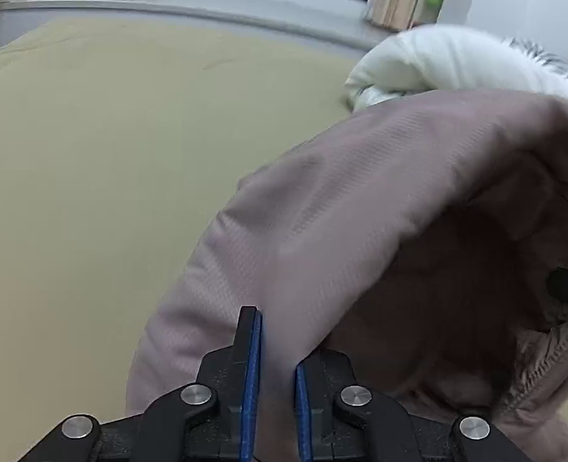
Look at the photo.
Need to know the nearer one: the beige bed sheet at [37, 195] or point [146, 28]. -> beige bed sheet at [37, 195]
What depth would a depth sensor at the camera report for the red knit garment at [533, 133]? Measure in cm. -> not in view
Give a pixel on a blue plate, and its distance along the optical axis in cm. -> not in the image
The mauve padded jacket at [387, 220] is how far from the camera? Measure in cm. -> 10.0
